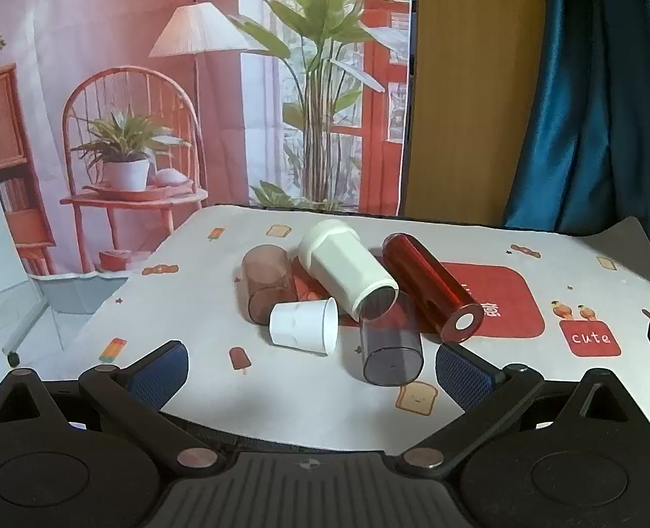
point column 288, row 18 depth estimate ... 724 mm.
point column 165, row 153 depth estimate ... 881 mm.
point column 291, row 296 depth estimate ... 464 mm.
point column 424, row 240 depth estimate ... 673 mm.
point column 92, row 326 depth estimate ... 453 mm.
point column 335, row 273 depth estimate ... 479 mm.
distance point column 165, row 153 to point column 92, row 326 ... 568 mm.
